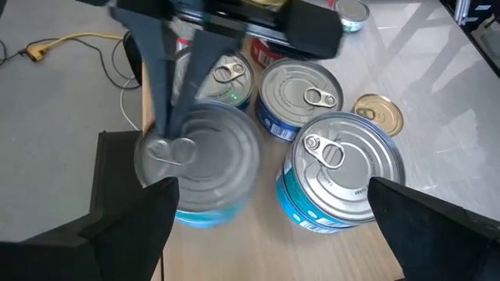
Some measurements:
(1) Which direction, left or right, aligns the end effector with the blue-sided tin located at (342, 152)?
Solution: Right.
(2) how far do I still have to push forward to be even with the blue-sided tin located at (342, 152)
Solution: About 77 millimeters.
